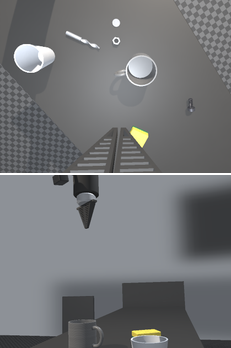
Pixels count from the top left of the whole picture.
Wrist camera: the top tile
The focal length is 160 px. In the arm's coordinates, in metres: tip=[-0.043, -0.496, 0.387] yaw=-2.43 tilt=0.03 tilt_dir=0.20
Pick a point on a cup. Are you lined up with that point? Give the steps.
Cup: at (33, 57)
Going straight down, the gripper lands at: (130, 66)
Offset right in the image ≈ -0.272 m
Offset up in the image ≈ 0.025 m
Image right, in the arm's axes = (cos(yaw), sin(yaw)) = (cos(-2.43), sin(-2.43)) = (-0.757, -0.653)
Image up, in the arm's axes = (-sin(yaw), cos(yaw)) = (0.653, -0.757)
Move = offset right * image right + offset up * image up = -0.272 * (-0.757, -0.653) + 0.025 * (0.653, -0.757) = (0.222, 0.159) m
New position = tip + move = (-0.043, -0.496) + (0.222, 0.159) = (0.179, -0.337) m
Distance to move = sqrt(0.222^2 + 0.159^2) = 0.273 m
Lined up (within 0.02 m)? 0.273 >= 0.02, so no
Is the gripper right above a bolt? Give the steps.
Bolt: at (190, 106)
Going straight down, the gripper lands at: (130, 66)
Offset right in the image ≈ 0.185 m
Offset up in the image ≈ -0.120 m
Image right, in the arm's axes = (cos(yaw), sin(yaw)) = (cos(-2.43), sin(-2.43)) = (-0.757, -0.653)
Image up, in the arm's axes = (-sin(yaw), cos(yaw)) = (0.653, -0.757)
Move = offset right * image right + offset up * image up = 0.185 * (-0.757, -0.653) + (-0.120) * (0.653, -0.757) = (-0.218, -0.030) m
New position = tip + move = (-0.043, -0.496) + (-0.218, -0.030) = (-0.261, -0.526) m
Distance to move = sqrt((-0.218)^2 + (-0.030)^2) = 0.220 m
Lined up (within 0.02 m)? 0.220 >= 0.02, so no
